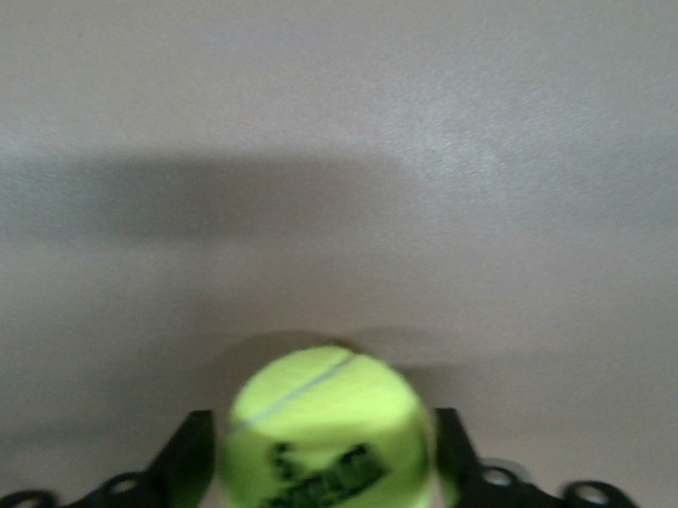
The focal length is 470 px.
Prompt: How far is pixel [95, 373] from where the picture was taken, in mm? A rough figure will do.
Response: 176 millimeters or so.

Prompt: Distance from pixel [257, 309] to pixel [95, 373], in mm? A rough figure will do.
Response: They're about 65 millimeters apart.

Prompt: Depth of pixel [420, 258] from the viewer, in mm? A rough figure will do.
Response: 172 millimeters.

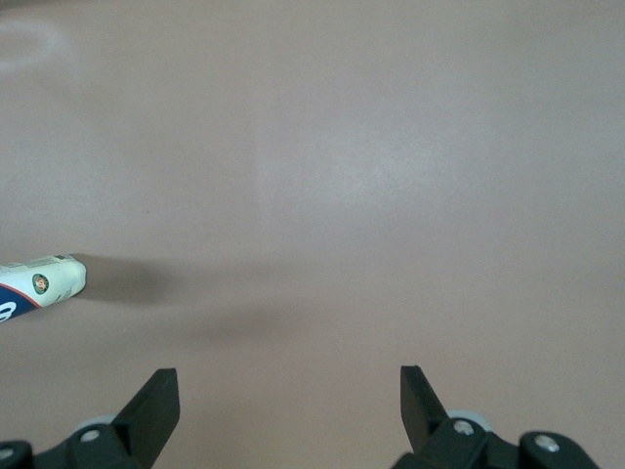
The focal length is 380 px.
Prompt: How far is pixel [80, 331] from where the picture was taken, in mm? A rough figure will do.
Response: 646 millimeters or so.

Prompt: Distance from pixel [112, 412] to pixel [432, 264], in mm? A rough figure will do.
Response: They're about 615 millimeters apart.

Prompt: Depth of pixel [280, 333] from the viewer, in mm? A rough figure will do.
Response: 650 millimeters.

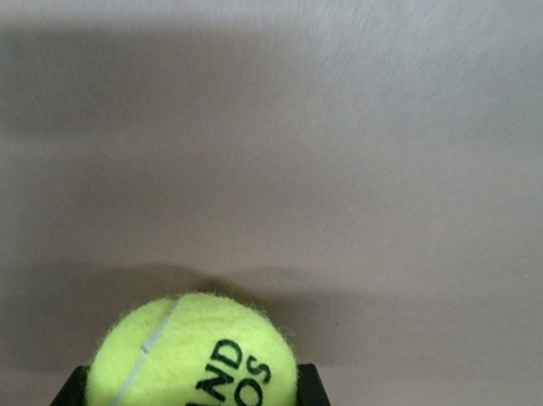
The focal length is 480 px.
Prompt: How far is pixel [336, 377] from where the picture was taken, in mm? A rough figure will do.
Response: 186 millimeters or so.

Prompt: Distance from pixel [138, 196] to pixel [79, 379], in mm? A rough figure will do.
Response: They're about 60 millimeters apart.

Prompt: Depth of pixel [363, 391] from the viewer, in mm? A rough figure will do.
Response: 189 millimeters.

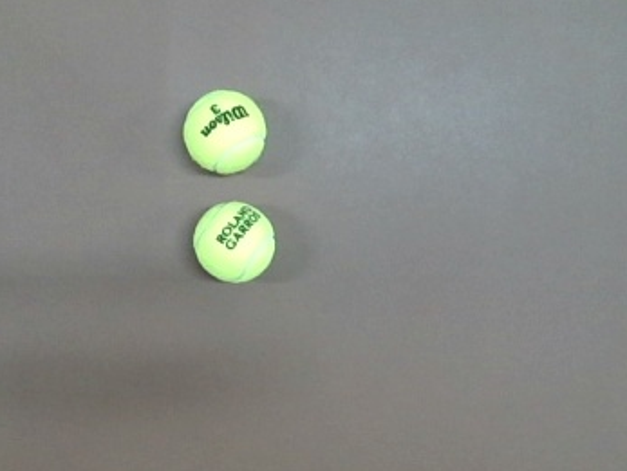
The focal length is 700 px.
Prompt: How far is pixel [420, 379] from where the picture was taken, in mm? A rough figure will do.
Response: 649 millimeters or so.

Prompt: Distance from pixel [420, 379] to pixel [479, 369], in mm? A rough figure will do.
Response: They're about 56 millimeters apart.

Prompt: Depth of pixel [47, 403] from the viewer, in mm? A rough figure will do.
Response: 630 millimeters.

